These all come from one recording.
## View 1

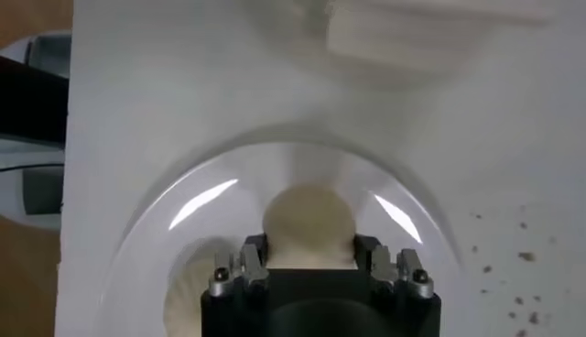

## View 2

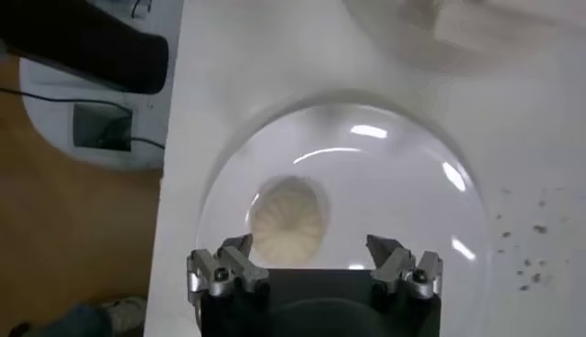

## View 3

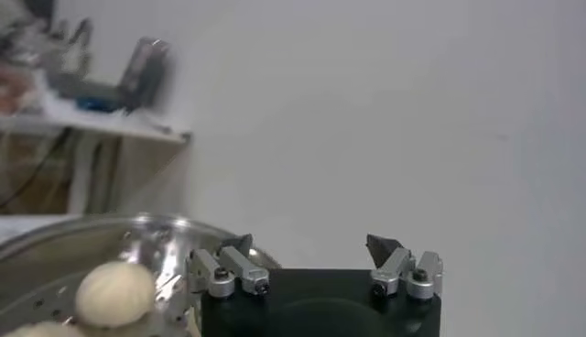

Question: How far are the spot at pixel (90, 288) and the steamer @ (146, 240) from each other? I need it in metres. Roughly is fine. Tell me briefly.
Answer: I get 0.10 m.

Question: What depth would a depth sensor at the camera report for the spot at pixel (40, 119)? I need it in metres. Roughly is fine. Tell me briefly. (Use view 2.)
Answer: Somewhere near 0.87 m.

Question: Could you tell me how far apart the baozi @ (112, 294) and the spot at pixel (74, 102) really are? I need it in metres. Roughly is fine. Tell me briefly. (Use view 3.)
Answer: Close to 0.79 m.

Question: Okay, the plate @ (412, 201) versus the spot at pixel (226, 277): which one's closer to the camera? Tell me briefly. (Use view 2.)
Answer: The spot at pixel (226, 277) is closer to the camera.

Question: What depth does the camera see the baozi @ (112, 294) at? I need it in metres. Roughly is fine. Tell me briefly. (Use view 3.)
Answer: About 0.31 m.

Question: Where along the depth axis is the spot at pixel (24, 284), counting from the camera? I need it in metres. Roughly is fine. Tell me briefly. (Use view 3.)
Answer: 0.31 m or so.

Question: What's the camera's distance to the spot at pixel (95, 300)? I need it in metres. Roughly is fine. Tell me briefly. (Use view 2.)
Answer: It's roughly 1.06 m from the lens.

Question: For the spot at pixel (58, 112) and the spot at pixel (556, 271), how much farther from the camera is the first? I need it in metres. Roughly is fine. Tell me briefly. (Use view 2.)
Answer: 0.51 m farther.

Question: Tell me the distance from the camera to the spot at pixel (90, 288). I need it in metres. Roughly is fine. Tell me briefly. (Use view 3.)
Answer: Maybe 0.31 m.

